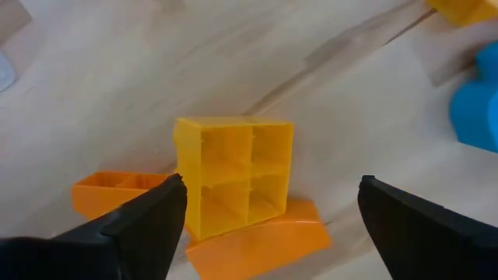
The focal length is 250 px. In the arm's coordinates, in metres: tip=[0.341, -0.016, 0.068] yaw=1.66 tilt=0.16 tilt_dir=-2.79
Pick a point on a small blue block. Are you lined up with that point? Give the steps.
Small blue block: pixel (475, 101)
Where the gripper would land: (270, 157)
Offset right in the picture ≈ 0.125 m
Offset up in the picture ≈ 0.035 m
Picture right, in the arm's axes = (cos(yaw), sin(yaw)) = (cos(1.66), sin(1.66)) = (-0.089, 0.996)
Picture up, in the arm's axes = (-sin(yaw), cos(yaw)) = (-0.996, -0.089)
Move = offset right × picture right + offset up × picture up = 0.125 × (-0.089, 0.996) + 0.035 × (-0.996, -0.089) = (-0.046, 0.121) m
New position = tip + move = (0.341, -0.016) + (-0.046, 0.121) = (0.295, 0.105) m
Distance to move = √((-0.046)² + 0.121²) = 0.129 m
Lined up (within 0.02 m)? 0.129 ≥ 0.02, so no
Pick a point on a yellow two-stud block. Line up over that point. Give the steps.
Yellow two-stud block: pixel (234, 150)
Where the gripper would land: (270, 157)
Offset right in the picture ≈ -0.021 m
Offset up in the picture ≈ 0.007 m
Picture right, in the arm's axes = (cos(yaw), sin(yaw)) = (cos(1.66), sin(1.66)) = (-0.089, 0.996)
Picture up, in the arm's axes = (-sin(yaw), cos(yaw)) = (-0.996, -0.089)
Move = offset right × picture right + offset up × picture up = -0.021 × (-0.089, 0.996) + 0.007 × (-0.996, -0.089) = (-0.005, -0.022) m
New position = tip + move = (0.341, -0.016) + (-0.005, -0.022) = (0.336, -0.038) m
Distance to move = √((-0.005)² + (-0.022)²) = 0.023 m
Lined up before moving (within 0.02 m)? 0.023 ≥ 0.02, so no
